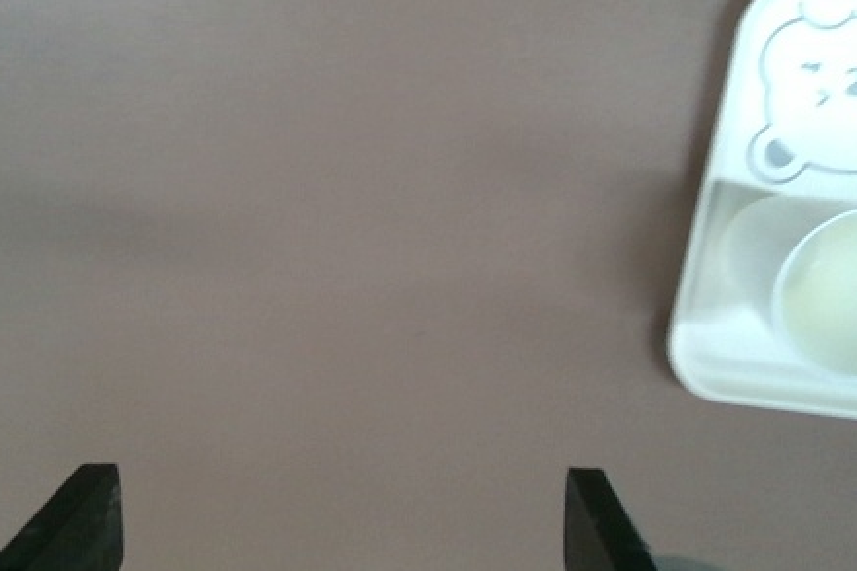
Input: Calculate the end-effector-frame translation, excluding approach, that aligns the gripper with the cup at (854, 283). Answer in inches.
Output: 9.4 inches to the right, 0.6 inches up
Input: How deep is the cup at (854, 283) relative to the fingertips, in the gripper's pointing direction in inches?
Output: 8.1 inches
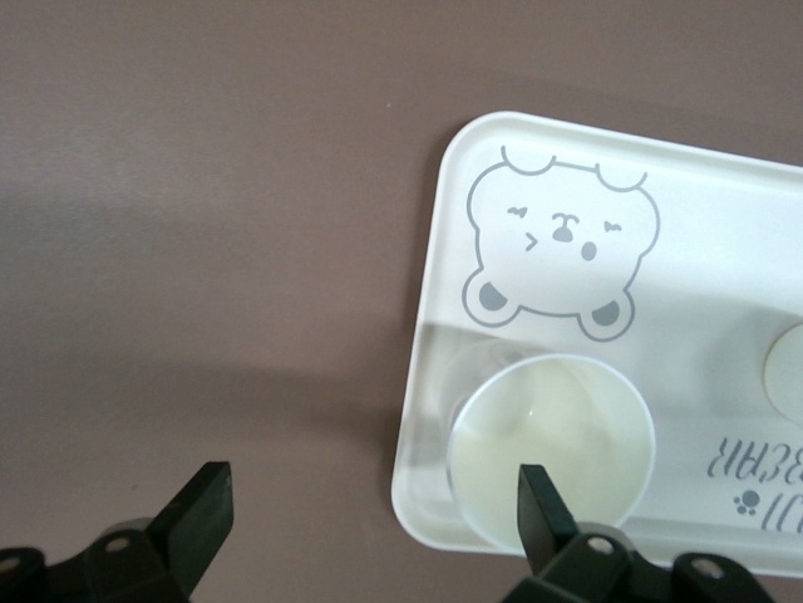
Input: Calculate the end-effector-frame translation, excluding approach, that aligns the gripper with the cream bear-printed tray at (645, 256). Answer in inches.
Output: 5.3 inches to the right, 3.2 inches up
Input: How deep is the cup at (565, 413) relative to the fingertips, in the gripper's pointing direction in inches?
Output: 3.5 inches
